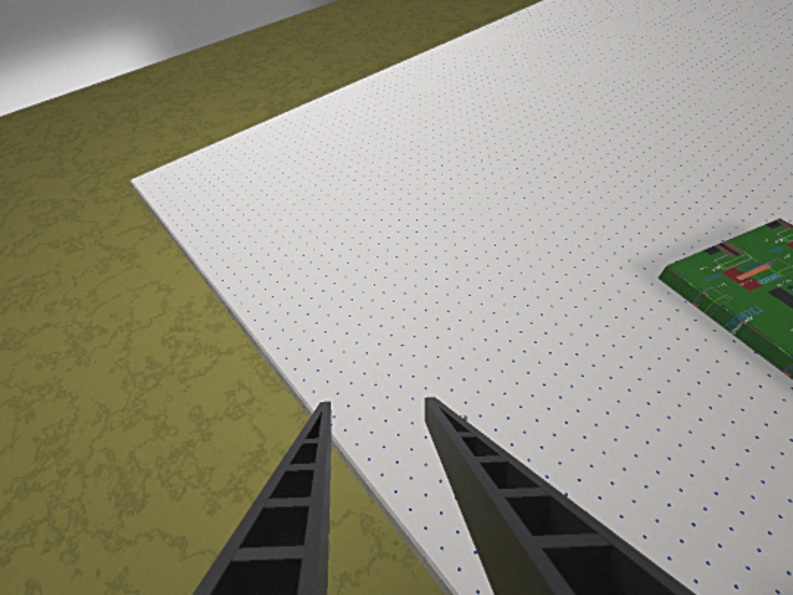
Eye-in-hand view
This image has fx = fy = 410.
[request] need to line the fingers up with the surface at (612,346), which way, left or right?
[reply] right
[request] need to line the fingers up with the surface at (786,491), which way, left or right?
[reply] right
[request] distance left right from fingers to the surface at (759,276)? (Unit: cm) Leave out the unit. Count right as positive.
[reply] 30.4
